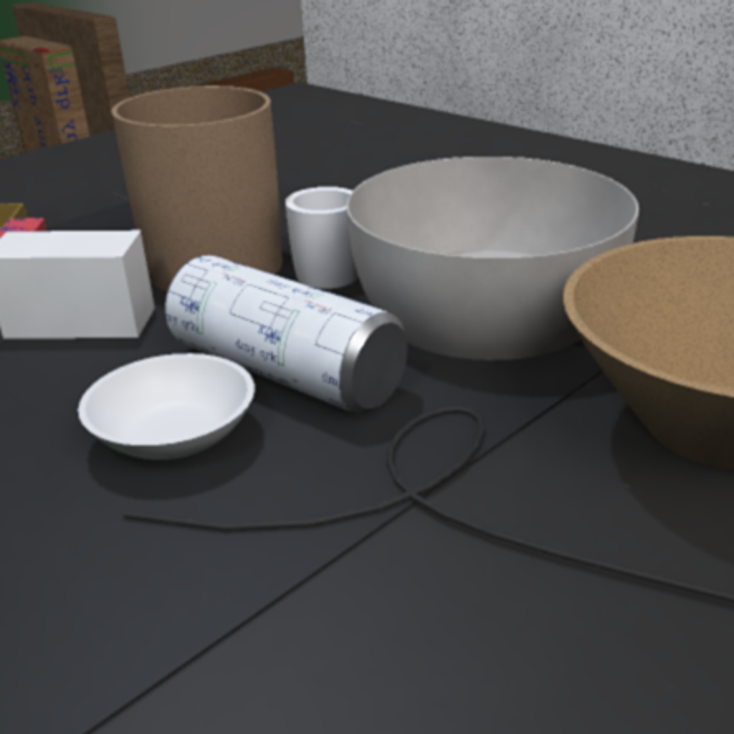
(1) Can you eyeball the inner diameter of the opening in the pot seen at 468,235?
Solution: 6.6 inches
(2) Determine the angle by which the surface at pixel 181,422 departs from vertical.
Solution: 90 degrees
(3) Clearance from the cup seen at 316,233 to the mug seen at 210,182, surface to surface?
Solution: 0.4 inches
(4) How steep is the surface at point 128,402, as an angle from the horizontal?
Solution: 47 degrees
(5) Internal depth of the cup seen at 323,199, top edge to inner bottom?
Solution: 2.0 inches
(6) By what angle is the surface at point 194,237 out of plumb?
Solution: 2 degrees
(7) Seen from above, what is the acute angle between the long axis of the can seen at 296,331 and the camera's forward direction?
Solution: 50 degrees
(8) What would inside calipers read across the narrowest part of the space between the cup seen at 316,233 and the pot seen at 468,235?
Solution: 0.3 inches
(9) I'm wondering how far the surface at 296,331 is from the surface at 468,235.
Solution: 8.4 inches
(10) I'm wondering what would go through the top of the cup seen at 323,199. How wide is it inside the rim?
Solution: 1.5 inches
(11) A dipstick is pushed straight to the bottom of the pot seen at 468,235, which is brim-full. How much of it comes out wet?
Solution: 2.4 inches
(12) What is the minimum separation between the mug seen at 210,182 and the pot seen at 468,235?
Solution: 2.5 inches
